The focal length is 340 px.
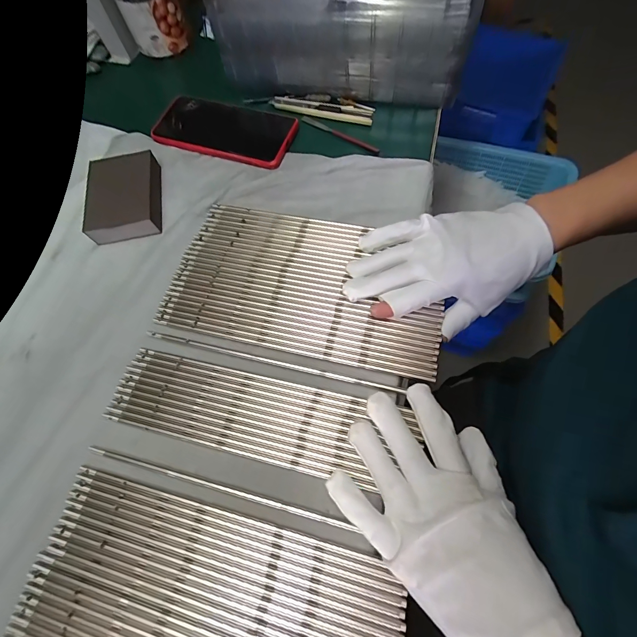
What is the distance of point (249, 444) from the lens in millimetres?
272

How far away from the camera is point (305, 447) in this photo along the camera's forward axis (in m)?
0.268

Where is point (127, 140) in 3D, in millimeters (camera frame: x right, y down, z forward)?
(-224, -209, 404)

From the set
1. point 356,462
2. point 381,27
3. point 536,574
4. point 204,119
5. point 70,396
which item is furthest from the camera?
point 204,119

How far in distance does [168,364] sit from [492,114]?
112.6cm

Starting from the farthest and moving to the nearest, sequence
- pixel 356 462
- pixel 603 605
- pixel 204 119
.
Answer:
pixel 204 119 → pixel 356 462 → pixel 603 605

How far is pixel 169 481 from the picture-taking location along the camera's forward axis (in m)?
0.267

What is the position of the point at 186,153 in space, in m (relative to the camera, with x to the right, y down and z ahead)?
(-0.153, -0.191, 0.399)

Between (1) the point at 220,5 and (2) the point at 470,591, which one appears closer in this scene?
(2) the point at 470,591

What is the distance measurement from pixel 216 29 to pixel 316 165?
185 mm

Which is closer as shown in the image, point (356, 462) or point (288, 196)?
point (356, 462)

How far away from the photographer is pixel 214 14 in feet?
1.192

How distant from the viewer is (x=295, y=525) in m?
0.248

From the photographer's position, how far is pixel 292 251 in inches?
13.38

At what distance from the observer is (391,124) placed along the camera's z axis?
16.21 inches

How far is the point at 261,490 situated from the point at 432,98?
44.1 cm

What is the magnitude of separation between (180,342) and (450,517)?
0.818 feet

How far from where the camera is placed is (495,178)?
74.8 cm

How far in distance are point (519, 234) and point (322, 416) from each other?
217 mm

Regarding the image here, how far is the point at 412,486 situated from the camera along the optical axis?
0.759ft

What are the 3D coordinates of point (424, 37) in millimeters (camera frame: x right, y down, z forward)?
(105, -279, 341)

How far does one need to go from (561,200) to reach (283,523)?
342mm

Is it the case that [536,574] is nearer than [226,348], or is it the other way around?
[536,574]
